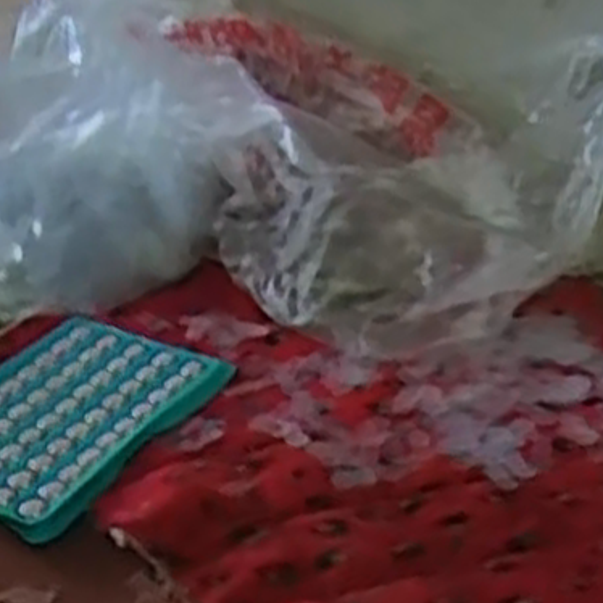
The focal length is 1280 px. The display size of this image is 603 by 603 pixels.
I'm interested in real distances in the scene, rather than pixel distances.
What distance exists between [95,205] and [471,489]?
9.91 inches

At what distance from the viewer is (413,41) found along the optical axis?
0.631m

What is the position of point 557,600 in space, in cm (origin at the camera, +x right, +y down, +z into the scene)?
(8.9, 10.5, 44.1)

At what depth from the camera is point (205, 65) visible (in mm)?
647

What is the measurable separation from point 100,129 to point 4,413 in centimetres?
15.8

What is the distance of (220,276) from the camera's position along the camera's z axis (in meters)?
0.642

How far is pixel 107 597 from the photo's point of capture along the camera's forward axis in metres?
0.465

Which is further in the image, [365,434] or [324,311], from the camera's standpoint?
[324,311]

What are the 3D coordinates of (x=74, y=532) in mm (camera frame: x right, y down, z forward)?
(-86, 88, 492)

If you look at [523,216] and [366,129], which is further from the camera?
[366,129]

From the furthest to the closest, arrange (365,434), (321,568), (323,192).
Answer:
(323,192) > (365,434) > (321,568)

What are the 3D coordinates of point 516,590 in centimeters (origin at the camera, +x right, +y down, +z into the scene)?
(7.6, 10.2, 44.4)

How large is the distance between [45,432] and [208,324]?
0.112 m

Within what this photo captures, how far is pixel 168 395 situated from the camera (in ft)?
1.829

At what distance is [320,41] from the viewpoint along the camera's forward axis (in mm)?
625

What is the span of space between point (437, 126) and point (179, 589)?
27.3 cm

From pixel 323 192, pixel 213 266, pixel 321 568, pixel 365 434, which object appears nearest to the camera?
pixel 321 568

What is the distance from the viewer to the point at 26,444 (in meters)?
0.535

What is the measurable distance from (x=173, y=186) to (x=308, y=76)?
8.7cm

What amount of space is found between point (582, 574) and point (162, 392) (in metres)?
0.203

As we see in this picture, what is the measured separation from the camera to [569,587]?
445 millimetres

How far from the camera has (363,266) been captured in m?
0.617
